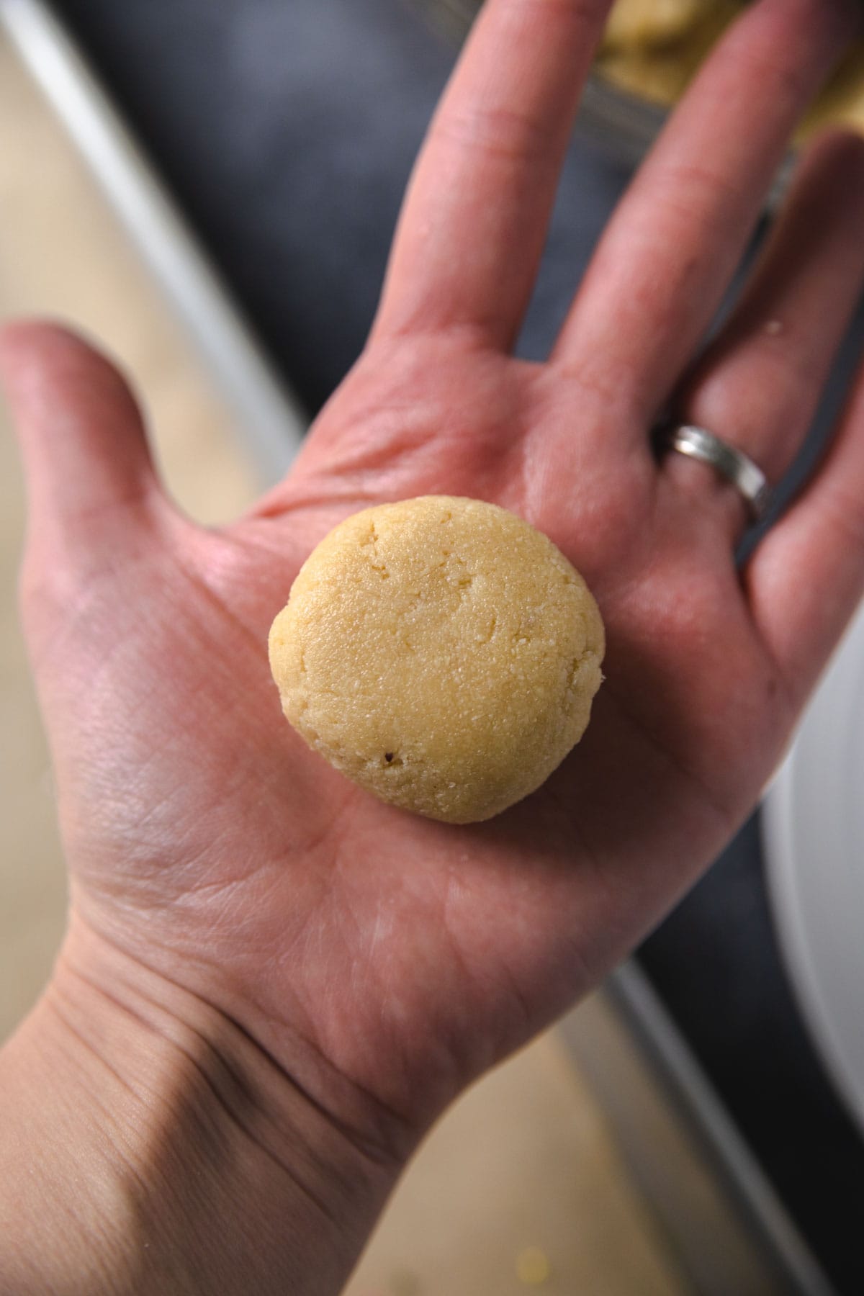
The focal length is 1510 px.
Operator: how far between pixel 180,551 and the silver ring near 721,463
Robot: 7.7 cm
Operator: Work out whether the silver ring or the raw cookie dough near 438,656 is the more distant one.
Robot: the silver ring
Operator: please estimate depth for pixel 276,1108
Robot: 18.7 cm
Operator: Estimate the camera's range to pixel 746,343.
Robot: 22.0 cm
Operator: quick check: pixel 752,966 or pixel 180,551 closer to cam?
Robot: pixel 180,551
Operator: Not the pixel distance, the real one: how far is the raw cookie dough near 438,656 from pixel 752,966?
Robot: 11.2 cm
